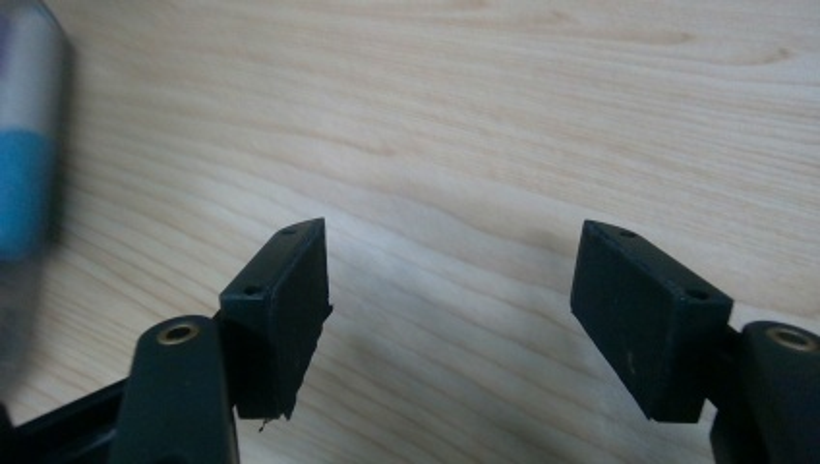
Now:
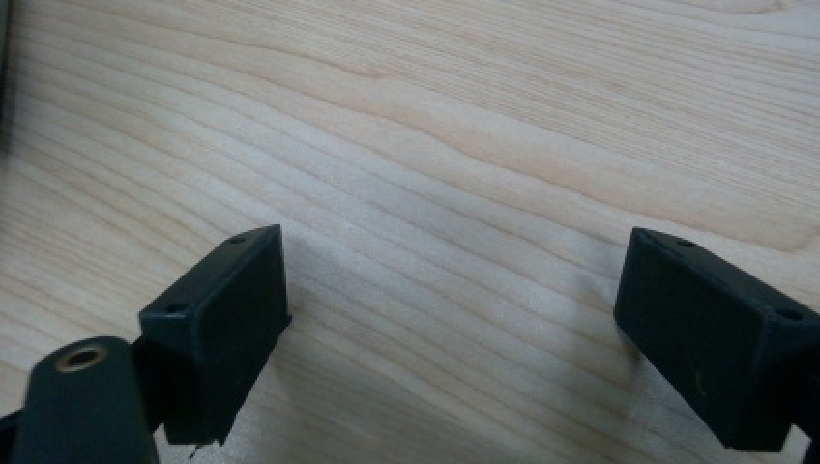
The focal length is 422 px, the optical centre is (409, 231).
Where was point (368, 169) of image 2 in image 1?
[385, 248]
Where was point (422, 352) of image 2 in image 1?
[442, 434]
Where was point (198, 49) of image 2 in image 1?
[226, 136]
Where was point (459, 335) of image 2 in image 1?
[477, 415]
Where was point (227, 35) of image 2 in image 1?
[251, 121]
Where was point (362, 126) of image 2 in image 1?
[378, 205]
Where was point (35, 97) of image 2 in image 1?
[87, 192]
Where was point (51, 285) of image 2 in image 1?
[102, 374]
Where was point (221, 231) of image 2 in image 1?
hidden
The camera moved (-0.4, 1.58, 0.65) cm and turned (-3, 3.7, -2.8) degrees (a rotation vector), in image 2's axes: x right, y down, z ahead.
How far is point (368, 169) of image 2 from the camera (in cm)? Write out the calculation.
Same point in image 1: (385, 248)
Lens distortion: small
With the camera's turn undone = (385, 248) rotated by (3, -3.7, 2.8) degrees = (357, 224)
Parallax in y = 224 - 169 = 55 px
Pixels from centre = 224 - 231 = -7 px
Depth = (focal length * move down - pixels from centre * move ahead) / parallax = (422 * 1.58 - (-7) * 0.65) / 55 = (666.76 - (-4.55)) / 55 = 671.31 / 55 = 12.2 cm
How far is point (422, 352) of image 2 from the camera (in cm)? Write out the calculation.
Same point in image 1: (442, 434)
Lens distortion: small
With the camera's turn undone = (442, 434) rotated by (3, -3.7, 2.8) degrees = (405, 408)
Parallax in y = 408 - 352 = 56 px
Pixels from centre = 408 - 231 = 177 px
Depth = (focal length * move down - pixels from centre * move ahead) / parallax = (422 * 1.58 - 177 * 0.65) / 56 = (666.76 - 115.05) / 56 = 551.71 / 56 = 9.9 cm
